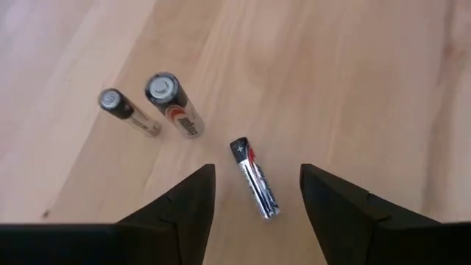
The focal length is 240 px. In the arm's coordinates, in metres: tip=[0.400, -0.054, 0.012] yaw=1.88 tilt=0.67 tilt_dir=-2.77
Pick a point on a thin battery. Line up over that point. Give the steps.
Thin battery: at (115, 103)
Spot straight below the gripper: (258, 180)
Offset right in the image: about -0.061 m
Offset up in the image: about 0.028 m
Image right, in the arm's axes = (cos(yaw), sin(yaw)) = (cos(1.88), sin(1.88)) = (-0.304, 0.953)
Image up, in the arm's axes = (-sin(yaw), cos(yaw)) = (-0.953, -0.304)
Move = offset right * image right + offset up * image up = -0.061 * (-0.304, 0.953) + 0.028 * (-0.953, -0.304) = (-0.008, -0.067) m
Goal = tip + move = (0.400, -0.054) + (-0.008, -0.067) = (0.392, -0.121) m
Distance to move = sqrt((-0.008)^2 + (-0.067)^2) = 0.067 m
Already lined up (within 0.02 m)? 0.067 >= 0.02, so no
